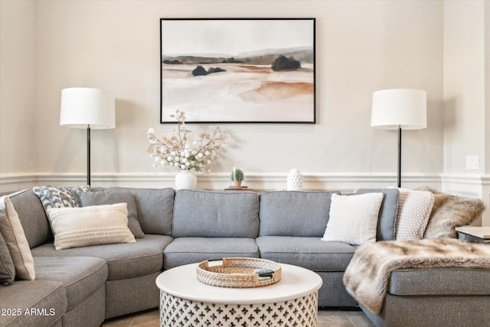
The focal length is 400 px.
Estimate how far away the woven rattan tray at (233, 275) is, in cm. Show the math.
Edges: (195, 272), (281, 272)
Real size ≈ 39.1 cm
Size in the image = 281 − 195 = 86 px
Distance = focal length × real size ÷ size in the image = 400 × 39.1 ÷ 86 = 181.9 cm
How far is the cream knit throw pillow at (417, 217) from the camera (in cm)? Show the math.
Edges: (415, 189), (415, 239)
Real size ≈ 34.7 cm
Size in the image = 239 − 189 = 50 px
Distance = focal length × real size ÷ size in the image = 400 × 34.7 ÷ 50 = 277.6 cm
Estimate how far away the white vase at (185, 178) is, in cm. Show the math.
Edges: (174, 180), (197, 180)
Real size ≈ 19.2 cm
Size in the image = 197 − 174 = 23 px
Distance = focal length × real size ÷ size in the image = 400 × 19.2 ÷ 23 = 333.9 cm
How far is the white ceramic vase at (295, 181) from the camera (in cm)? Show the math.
Edges: (294, 168), (294, 191)
Real size ≈ 19.3 cm
Size in the image = 191 − 168 = 23 px
Distance = focal length × real size ÷ size in the image = 400 × 19.3 ÷ 23 = 335.7 cm
